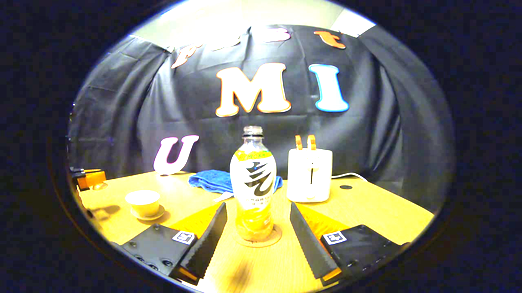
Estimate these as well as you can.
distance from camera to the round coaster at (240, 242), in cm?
18.1
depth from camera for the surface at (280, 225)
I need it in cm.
25.0
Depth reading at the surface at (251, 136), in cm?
18.6
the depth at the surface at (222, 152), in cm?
72.8
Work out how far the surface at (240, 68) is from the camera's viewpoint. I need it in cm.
61.8
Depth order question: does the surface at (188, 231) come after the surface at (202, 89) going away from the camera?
no
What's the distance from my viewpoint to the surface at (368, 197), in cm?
31.7
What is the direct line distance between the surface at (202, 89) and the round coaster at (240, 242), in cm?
88.2
